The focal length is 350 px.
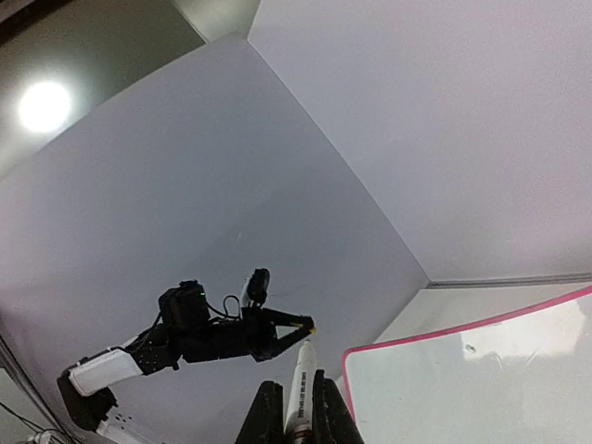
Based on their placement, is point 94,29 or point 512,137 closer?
point 512,137

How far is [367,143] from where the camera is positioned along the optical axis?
2.799 feet

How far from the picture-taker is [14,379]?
58.4 centimetres

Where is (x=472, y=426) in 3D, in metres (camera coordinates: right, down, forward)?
(0.175, 0.203, 0.270)

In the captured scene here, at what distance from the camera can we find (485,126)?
0.55m

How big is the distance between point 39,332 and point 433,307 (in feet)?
3.30

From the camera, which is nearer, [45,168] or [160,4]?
[45,168]

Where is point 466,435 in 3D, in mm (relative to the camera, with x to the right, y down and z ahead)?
(172, 216, 273)

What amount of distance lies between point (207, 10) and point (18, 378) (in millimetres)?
1441

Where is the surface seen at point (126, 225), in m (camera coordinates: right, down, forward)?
(-0.412, 0.009, 0.770)

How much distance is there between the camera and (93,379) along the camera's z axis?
0.49 m

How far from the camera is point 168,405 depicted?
0.72 meters

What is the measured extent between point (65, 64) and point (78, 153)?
716mm

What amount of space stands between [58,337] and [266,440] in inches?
34.08

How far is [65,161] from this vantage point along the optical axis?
0.74 meters

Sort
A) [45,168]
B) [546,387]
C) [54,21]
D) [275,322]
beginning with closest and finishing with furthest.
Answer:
[546,387] → [275,322] → [45,168] → [54,21]

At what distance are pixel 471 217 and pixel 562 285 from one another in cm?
26.0

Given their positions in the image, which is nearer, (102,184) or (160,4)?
(102,184)

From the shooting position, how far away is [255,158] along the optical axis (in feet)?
2.96

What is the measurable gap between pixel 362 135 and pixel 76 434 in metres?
1.07

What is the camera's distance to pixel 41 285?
2.215 ft

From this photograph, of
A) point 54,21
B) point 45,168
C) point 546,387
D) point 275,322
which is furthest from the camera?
point 54,21

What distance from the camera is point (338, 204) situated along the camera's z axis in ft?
3.13
